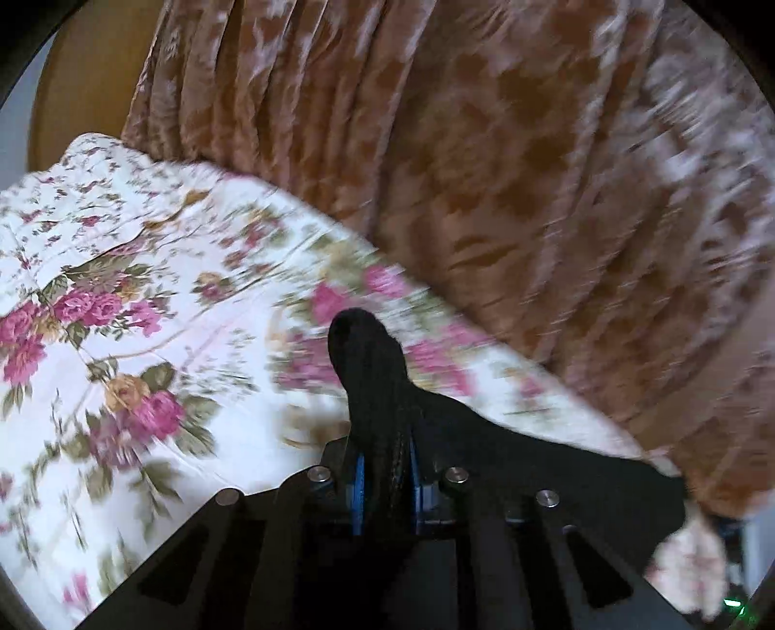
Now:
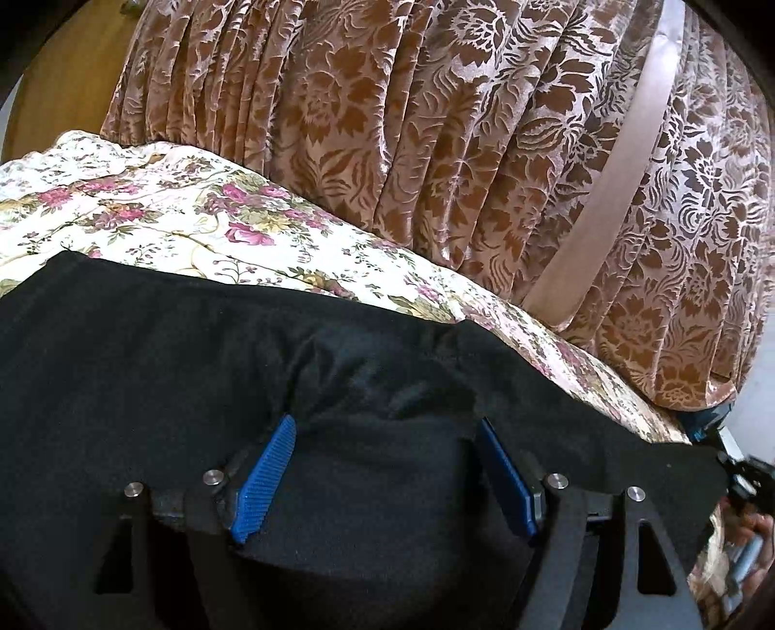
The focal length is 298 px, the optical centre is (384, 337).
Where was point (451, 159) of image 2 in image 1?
[623, 275]
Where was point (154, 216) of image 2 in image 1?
[203, 427]
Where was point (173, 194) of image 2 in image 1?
[225, 324]
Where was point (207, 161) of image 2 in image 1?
[278, 216]
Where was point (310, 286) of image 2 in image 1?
hidden
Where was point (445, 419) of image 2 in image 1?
out of view
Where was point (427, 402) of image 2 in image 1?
out of view
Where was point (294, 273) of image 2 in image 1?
hidden
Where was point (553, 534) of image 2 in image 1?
on the gripper
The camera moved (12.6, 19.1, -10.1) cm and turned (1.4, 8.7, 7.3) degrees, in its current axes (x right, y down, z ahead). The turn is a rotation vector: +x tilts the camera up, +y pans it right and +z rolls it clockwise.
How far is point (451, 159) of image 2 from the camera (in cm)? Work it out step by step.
Match in image 1: (623, 275)
Lens distortion: too large to triangulate
Depth ≈ 41.3 cm
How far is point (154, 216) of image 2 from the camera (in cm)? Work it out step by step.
Match in image 1: (203, 427)
Lens distortion: too large to triangulate
Depth ≈ 22.1 cm
